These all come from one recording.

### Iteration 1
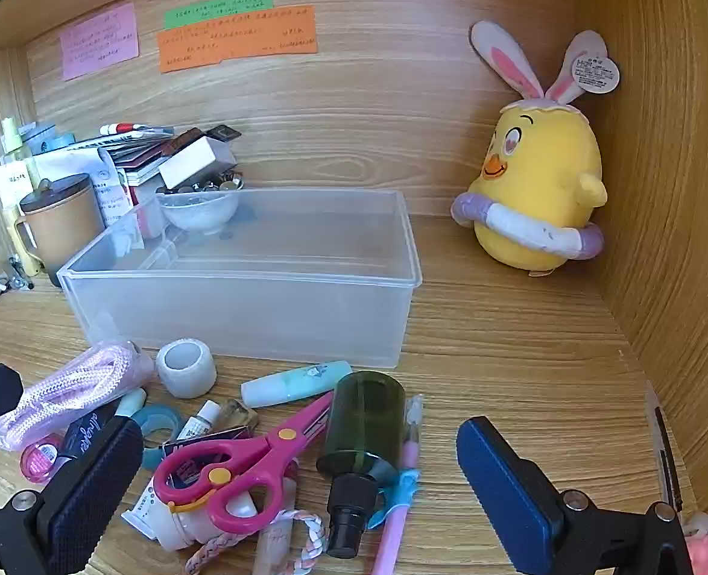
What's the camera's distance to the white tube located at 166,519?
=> Approximately 129 mm

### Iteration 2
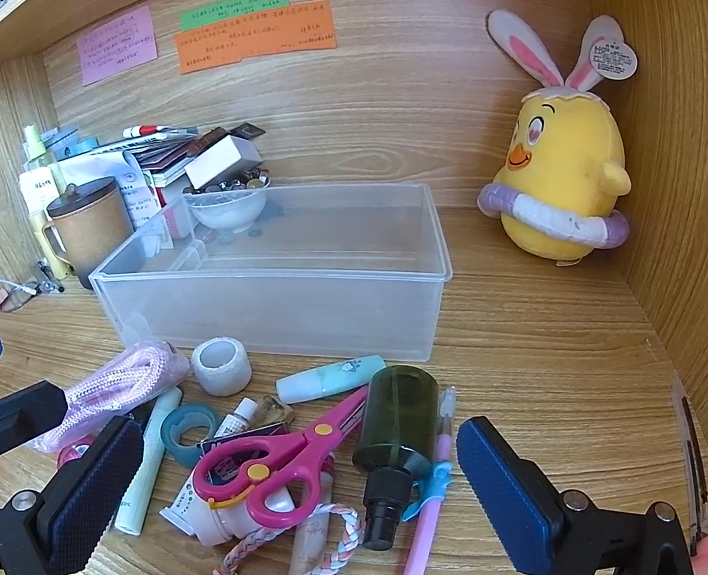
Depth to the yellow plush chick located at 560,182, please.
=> Approximately 284 mm

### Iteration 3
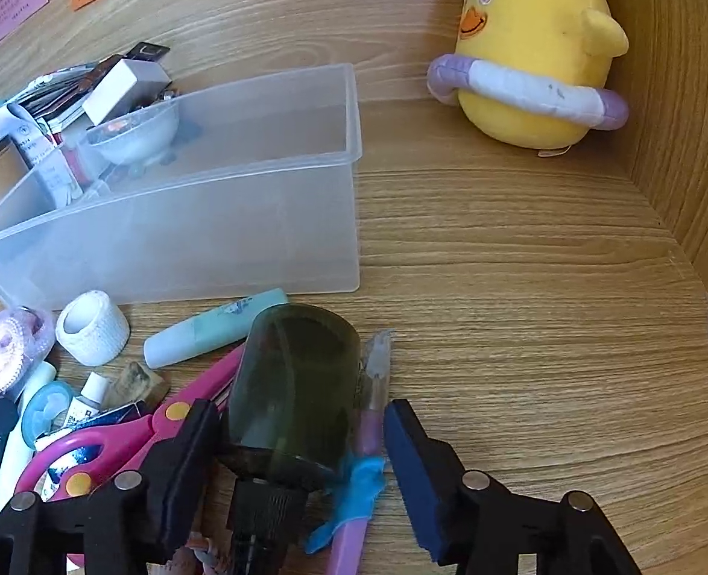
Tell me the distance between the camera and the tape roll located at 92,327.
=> Approximately 150 mm

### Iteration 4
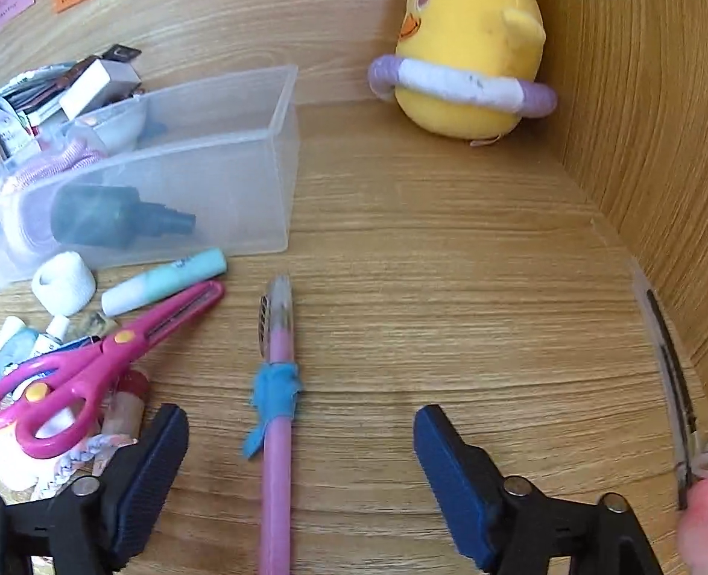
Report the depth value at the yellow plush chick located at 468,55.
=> Approximately 222 mm
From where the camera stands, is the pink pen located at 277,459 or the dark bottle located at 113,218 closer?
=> The pink pen

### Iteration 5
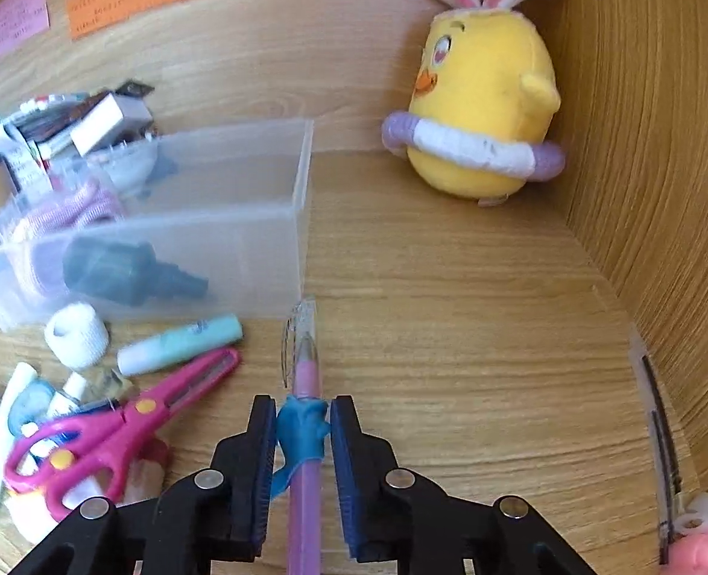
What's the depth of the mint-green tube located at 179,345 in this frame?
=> Approximately 178 mm
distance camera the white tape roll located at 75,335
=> Approximately 167 mm
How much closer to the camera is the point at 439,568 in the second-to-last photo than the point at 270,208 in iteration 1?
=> 261 mm
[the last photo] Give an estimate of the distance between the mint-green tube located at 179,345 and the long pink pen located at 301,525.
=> Approximately 125 mm
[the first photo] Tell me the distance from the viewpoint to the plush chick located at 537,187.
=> Approximately 294 mm
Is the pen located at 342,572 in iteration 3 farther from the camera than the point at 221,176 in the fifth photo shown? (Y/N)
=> N
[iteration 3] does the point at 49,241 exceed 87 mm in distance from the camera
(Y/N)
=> Y
